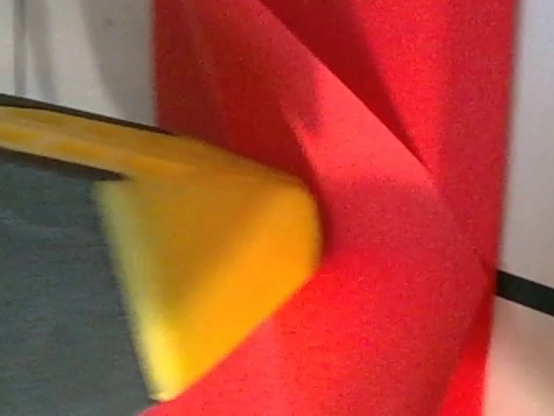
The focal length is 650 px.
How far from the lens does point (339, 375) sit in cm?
11.8

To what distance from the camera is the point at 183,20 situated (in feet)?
0.494

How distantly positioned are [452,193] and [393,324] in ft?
0.084

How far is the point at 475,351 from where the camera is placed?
9.6 centimetres

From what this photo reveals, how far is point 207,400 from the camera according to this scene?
0.153 meters

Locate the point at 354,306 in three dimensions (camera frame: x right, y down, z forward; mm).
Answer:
(14, 18, 114)

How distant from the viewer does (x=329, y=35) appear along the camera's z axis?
115mm

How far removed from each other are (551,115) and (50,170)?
6.9cm

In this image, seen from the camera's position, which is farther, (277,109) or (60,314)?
(277,109)

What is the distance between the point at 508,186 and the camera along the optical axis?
0.300 ft

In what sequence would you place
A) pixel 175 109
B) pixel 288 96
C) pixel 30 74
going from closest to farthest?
pixel 288 96, pixel 175 109, pixel 30 74

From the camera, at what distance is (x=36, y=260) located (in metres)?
0.095

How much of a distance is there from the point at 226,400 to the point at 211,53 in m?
0.076

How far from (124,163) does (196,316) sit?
0.026 metres

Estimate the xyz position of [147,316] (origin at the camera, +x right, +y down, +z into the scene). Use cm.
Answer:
(-1.9, 1.6, 9.8)

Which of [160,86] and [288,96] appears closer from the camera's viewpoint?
[288,96]

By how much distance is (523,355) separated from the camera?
0.091m
